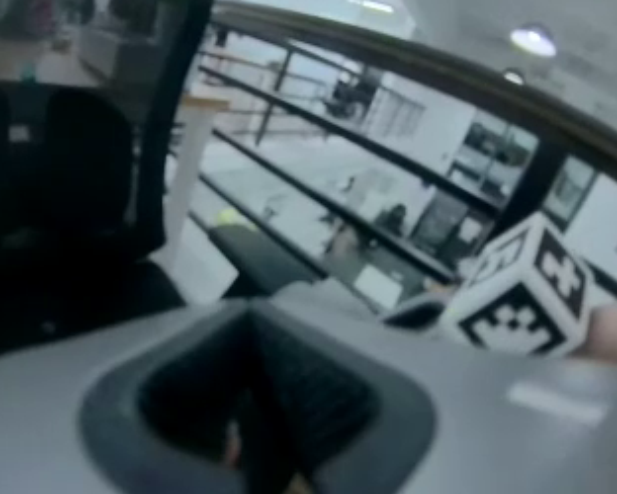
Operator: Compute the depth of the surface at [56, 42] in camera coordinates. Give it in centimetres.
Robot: 22.7
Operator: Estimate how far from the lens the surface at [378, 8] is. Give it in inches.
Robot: 146.2
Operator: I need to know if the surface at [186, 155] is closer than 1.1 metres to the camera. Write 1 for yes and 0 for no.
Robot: 1
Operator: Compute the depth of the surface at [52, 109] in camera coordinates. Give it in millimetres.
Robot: 265
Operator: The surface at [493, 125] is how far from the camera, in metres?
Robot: 5.323
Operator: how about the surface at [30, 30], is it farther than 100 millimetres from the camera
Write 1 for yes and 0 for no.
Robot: 1
